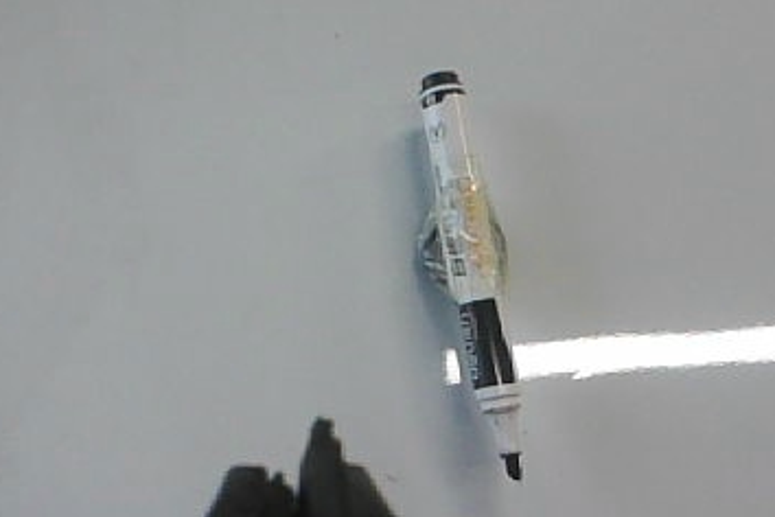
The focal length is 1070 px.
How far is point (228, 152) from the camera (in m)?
0.381
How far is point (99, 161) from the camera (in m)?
0.383
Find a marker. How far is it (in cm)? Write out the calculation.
Location: (463, 237)
Edge pixels: (420, 90), (520, 469)
Size in pixels = √((520 − 420)² + (469 − 90)²) = 392 px
Physical size ≈ 13.3 cm
Distance = focal length × physical size ÷ size in pixels = 1070 × 13.3 ÷ 392 = 36.3 cm
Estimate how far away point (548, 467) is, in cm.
35.7
